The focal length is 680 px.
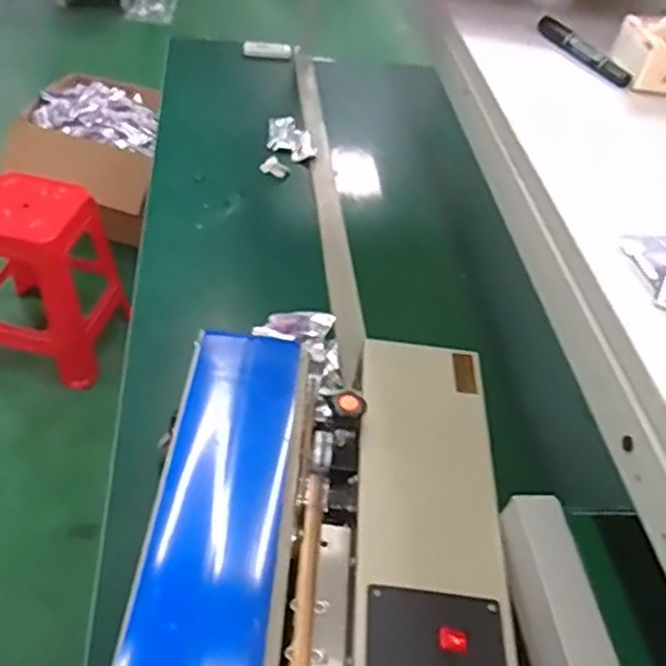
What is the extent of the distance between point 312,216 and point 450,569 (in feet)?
2.976

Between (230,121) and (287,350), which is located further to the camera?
(230,121)

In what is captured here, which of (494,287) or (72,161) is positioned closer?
(494,287)

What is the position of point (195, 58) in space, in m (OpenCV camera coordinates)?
(-0.360, -0.712, 1.776)

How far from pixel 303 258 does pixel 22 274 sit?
1.149 meters

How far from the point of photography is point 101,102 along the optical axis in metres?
2.274

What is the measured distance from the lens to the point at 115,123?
2233 millimetres

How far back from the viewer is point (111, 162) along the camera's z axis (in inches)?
84.08

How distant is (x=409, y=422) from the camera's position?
27.88 inches

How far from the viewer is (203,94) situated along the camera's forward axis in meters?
1.661

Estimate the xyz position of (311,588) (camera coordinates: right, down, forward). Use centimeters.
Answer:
(-1.9, 22.6, 58.9)

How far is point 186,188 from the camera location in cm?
136.6

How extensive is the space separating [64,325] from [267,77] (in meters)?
0.857

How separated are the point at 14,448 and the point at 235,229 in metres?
0.987

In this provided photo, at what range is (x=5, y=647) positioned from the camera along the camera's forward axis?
56.22 inches

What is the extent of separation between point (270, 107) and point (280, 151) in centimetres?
19.3

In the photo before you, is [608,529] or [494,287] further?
[494,287]

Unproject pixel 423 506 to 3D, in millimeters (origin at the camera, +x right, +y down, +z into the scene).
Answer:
(84, 163, 635)

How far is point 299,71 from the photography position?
5.962 ft

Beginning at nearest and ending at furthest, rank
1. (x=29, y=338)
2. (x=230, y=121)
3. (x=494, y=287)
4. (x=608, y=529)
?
(x=608, y=529) < (x=494, y=287) < (x=230, y=121) < (x=29, y=338)

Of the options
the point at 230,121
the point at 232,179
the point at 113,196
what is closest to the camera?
the point at 232,179

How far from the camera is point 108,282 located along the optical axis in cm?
196.3

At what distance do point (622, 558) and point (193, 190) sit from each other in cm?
105.8
